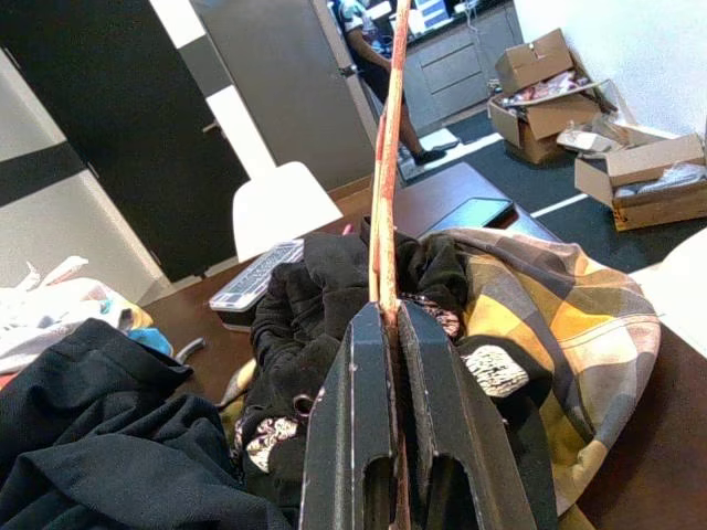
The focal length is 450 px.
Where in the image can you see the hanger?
(386, 166)

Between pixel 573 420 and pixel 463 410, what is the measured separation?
0.210m

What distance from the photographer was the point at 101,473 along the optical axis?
229 mm

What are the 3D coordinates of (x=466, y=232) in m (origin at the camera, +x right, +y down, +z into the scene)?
(0.091, -0.023, 0.362)

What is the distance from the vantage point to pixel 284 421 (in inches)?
10.29

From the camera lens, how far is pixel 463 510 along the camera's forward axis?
0.063 metres

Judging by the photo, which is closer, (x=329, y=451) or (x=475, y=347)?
(x=329, y=451)

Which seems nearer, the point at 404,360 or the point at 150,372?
the point at 404,360

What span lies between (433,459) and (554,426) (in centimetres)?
21.6

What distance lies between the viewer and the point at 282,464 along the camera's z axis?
0.783ft

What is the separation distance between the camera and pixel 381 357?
0.082 m

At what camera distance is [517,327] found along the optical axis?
266 millimetres

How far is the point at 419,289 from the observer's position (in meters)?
0.300

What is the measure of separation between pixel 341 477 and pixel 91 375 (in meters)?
0.315

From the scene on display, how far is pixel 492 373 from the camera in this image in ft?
0.730

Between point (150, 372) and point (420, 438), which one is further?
point (150, 372)

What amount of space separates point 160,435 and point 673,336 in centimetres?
33.1

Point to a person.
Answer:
(370,45)

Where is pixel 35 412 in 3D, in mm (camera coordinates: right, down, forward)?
(-200, 95, 279)
